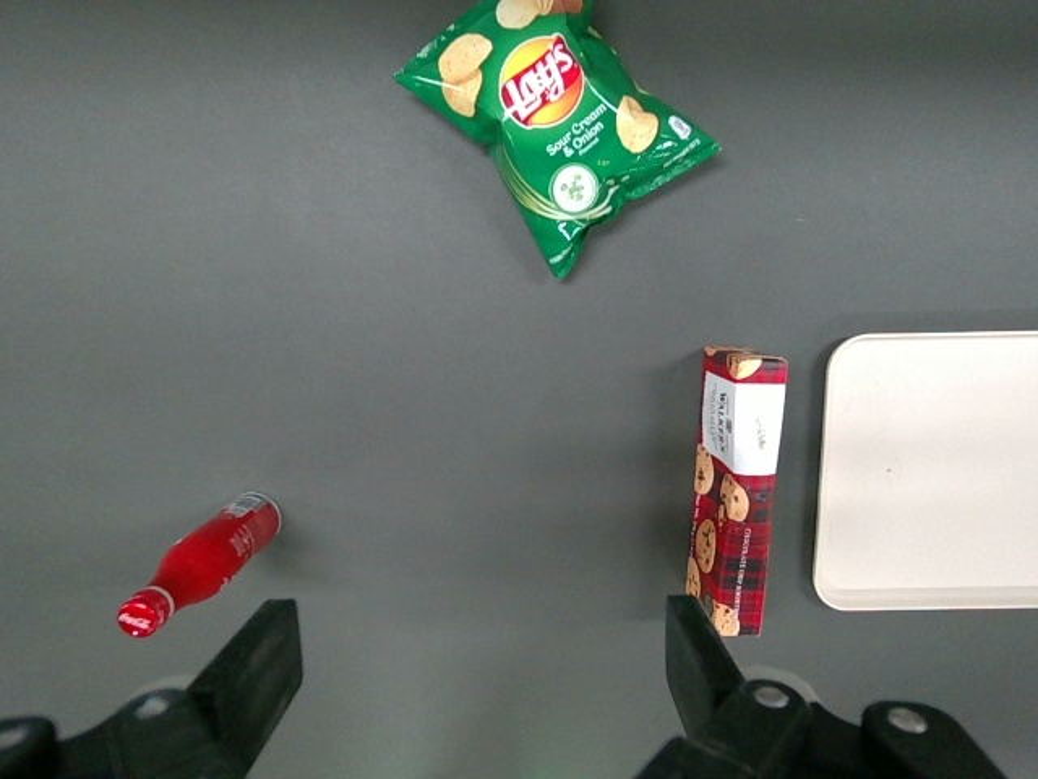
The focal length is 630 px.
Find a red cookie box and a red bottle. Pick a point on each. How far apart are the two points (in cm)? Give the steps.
Red cookie box: pixel (743, 382), depth ≈ 48.4 cm
Red bottle: pixel (203, 560), depth ≈ 47.4 cm
Gap across the image ≈ 43.4 cm
Depth gap = 48.4 - 47.4 = 1.0 cm
Distance = sqrt(gap across the image^2 + depth gap^2) = sqrt(43.4^2 + 1.0^2) = 43.4 cm
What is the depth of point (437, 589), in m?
0.614
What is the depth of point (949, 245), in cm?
54.6
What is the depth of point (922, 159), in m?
0.534
